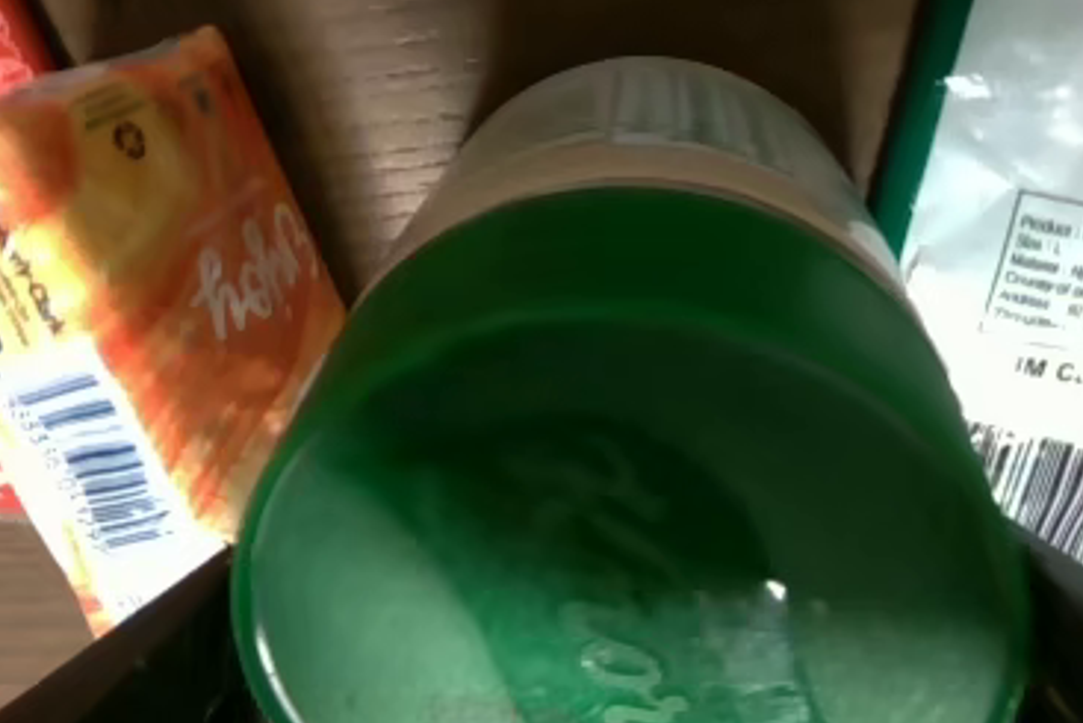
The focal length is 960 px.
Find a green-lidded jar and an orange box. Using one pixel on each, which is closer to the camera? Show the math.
Green-lidded jar: pixel (635, 568), depth ≈ 7.4 cm
Orange box: pixel (78, 222), depth ≈ 10.7 cm
Depths: 7.4 < 10.7
Closer: green-lidded jar
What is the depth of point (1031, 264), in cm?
13.8
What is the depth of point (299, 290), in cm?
14.1
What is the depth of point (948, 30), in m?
0.131
